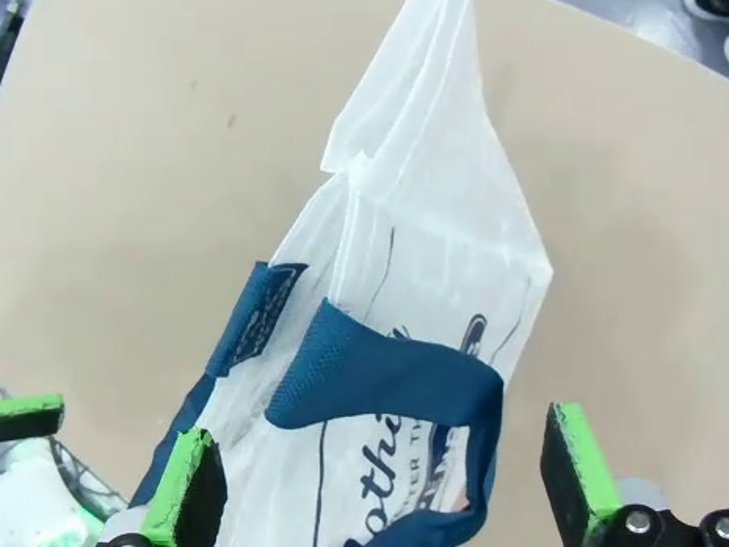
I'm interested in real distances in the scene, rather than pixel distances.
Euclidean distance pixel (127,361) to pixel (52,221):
18.4 cm
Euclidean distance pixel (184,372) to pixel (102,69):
33.8 cm
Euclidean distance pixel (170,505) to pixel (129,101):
52.4 cm
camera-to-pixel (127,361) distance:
51.5 cm
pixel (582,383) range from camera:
39.6 cm
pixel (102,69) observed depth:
54.4 cm
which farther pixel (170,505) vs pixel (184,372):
pixel (184,372)
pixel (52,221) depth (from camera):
55.3 cm
